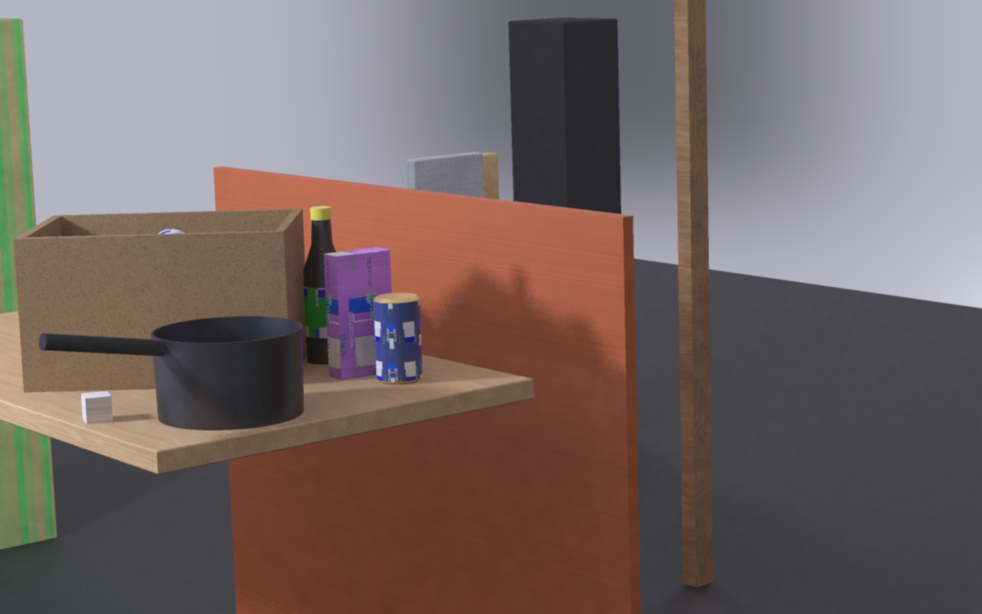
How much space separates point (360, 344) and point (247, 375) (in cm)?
34.1

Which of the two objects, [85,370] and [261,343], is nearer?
[261,343]

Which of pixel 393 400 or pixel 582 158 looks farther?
pixel 582 158

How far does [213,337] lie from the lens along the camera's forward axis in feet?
9.68

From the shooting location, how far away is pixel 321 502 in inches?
151.01

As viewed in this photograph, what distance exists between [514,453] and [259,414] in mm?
684

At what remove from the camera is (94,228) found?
128.54 inches

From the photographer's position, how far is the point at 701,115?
435.1 centimetres

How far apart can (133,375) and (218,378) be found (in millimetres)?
323

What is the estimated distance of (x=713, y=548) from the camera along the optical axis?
4.79m

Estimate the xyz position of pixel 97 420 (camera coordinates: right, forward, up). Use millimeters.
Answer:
(-520, 2846, -150)

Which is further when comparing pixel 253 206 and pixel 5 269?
pixel 5 269

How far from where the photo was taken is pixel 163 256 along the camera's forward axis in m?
3.02

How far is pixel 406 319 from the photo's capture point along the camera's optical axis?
301.6cm

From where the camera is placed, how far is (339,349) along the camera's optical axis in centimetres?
307.2

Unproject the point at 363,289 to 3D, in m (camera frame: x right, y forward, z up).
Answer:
(-0.183, 3.079, 0.025)

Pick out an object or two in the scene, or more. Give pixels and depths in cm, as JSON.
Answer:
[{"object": "box", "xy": [354, 308], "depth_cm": 307.5}, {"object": "pot", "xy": [214, 370], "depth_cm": 276.6}]

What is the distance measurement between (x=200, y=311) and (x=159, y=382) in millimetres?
234
